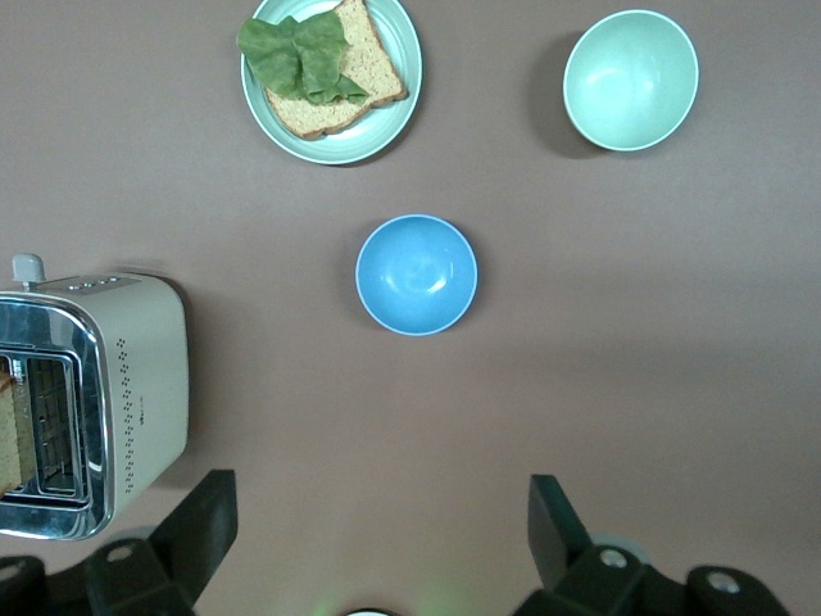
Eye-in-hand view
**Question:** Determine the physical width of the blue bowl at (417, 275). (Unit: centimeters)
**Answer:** 14.1 centimeters

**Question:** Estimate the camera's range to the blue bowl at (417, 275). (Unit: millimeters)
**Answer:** 598 millimeters

